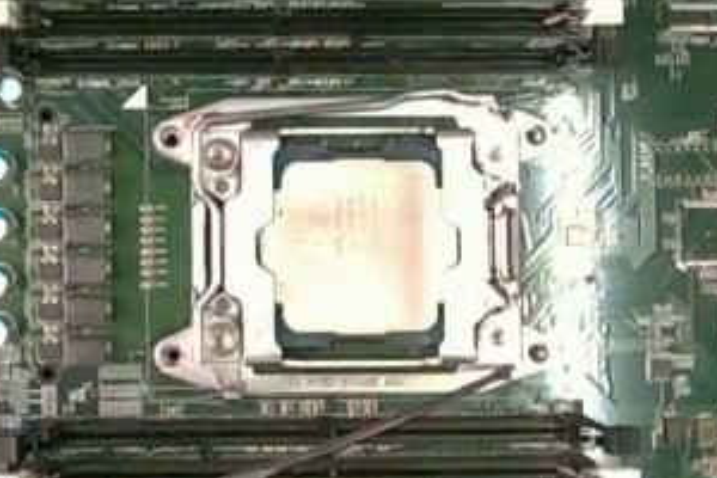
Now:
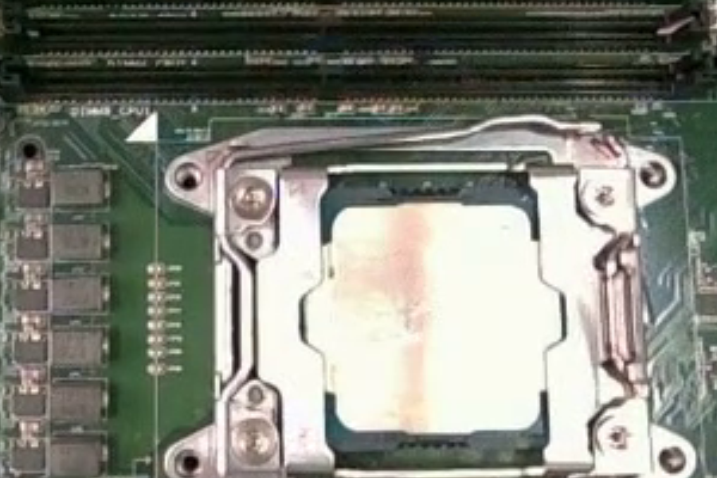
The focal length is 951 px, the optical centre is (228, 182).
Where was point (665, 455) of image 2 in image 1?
[533, 349]
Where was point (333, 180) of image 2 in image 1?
[284, 140]
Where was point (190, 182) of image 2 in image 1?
[172, 141]
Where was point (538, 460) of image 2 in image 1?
[436, 353]
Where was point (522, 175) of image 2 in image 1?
[431, 137]
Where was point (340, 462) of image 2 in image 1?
[286, 355]
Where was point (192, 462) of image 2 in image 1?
[175, 354]
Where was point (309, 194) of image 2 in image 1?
[265, 151]
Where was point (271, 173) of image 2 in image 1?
[235, 135]
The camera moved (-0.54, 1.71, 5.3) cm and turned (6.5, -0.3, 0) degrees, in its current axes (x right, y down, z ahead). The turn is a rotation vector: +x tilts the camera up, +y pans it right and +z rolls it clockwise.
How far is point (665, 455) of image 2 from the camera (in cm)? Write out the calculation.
Same point in image 1: (533, 349)
Lens distortion: small
Without the rotation = (533, 349) rotated by (-6.5, 0.3, 0) degrees = (547, 463)
Parallax in x = 547 - 665 = -118 px
Pixels from centre = 547 - 228 = 319 px
Depth = (focal length · move right - pixels from centre · move ahead) / parallax = (951 · (-0.54) - 319 · 5.3) / (-118) = (-513.54 - 1690.7) / (-118) = -2204.24 / (-118) = 18.7 cm
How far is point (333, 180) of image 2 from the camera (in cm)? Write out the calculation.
Same point in image 1: (284, 140)
Lens distortion: small
Without the rotation = (284, 140) rotated by (-6.5, 0.3, 0) degrees = (289, 248)
Parallax in y = 248 - 180 = 68 px
Pixels from centre = 248 - 182 = 66 px
Depth = (focal length · move down - pixels from centre · move ahead) / parallax = (951 · 1.71 - 66 · 5.3) / 68 = (1626.21 - 349.8) / 68 = 1276.41 / 68 = 18.8 cm
